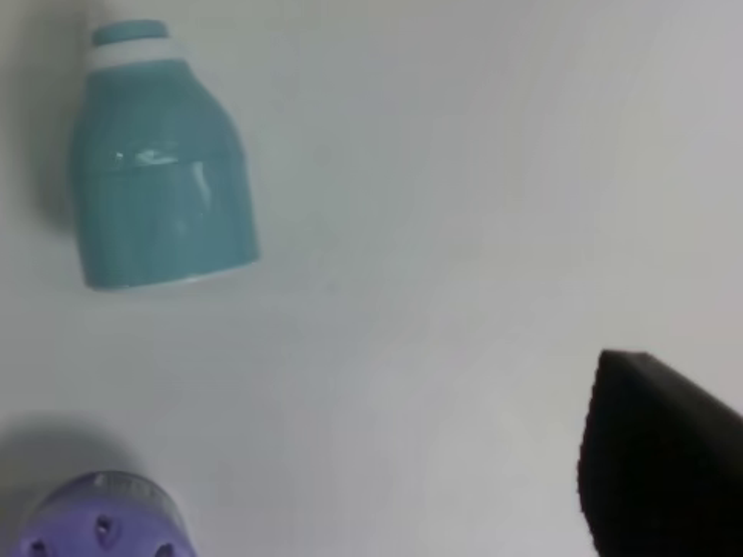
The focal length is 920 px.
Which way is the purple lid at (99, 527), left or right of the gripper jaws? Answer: left
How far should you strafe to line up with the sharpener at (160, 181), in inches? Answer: left 1.2
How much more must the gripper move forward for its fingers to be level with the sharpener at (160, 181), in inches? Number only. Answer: 6.4
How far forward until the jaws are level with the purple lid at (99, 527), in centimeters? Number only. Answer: 15.1
